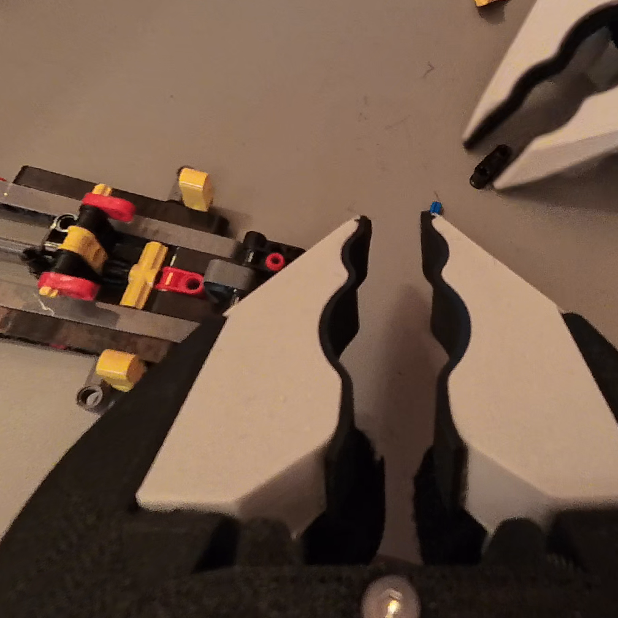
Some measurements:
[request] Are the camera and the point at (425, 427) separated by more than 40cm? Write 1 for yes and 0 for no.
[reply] 0
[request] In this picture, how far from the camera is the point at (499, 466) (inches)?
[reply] 2.6in
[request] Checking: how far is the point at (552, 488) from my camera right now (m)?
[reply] 0.062m
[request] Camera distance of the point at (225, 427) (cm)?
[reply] 7.9cm
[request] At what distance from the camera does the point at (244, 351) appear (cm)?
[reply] 9.1cm
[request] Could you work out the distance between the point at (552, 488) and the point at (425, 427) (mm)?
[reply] 109mm
